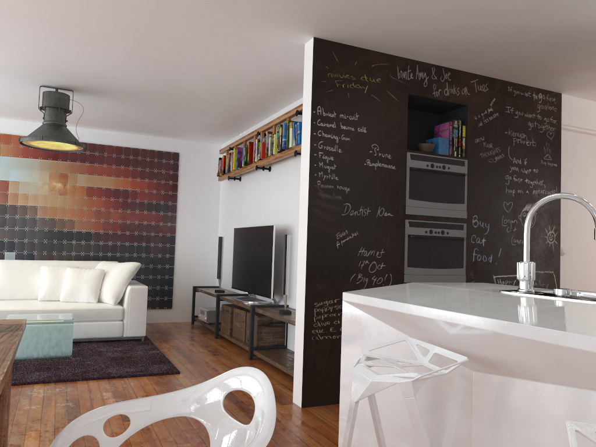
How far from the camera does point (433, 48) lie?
3661 millimetres

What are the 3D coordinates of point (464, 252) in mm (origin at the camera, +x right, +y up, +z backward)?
(1298, -230, -4032)

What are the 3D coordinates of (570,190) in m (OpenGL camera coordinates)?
(2.50, 0.31, -4.73)

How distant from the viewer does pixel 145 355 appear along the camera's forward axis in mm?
4762

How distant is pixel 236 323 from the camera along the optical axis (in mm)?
5458

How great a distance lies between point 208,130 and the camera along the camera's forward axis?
6.52 metres

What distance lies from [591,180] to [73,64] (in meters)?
4.73

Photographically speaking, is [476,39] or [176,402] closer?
[176,402]

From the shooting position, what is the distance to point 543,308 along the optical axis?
1.62 meters

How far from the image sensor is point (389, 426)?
6.36 feet

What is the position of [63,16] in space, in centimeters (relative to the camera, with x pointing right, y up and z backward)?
(-152, 134, -334)

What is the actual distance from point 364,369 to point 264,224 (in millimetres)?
4219

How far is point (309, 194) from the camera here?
3.49 meters

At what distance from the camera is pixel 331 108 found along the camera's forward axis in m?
3.58

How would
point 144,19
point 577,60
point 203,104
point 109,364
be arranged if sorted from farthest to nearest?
point 203,104, point 109,364, point 577,60, point 144,19

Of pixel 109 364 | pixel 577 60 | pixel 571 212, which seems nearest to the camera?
pixel 577 60

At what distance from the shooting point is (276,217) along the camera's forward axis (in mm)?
5405

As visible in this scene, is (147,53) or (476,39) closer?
(476,39)

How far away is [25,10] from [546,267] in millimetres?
4382

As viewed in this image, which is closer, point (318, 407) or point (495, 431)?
point (495, 431)

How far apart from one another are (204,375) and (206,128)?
3300mm

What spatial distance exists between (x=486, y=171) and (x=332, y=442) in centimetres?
249

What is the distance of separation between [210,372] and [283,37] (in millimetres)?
2707
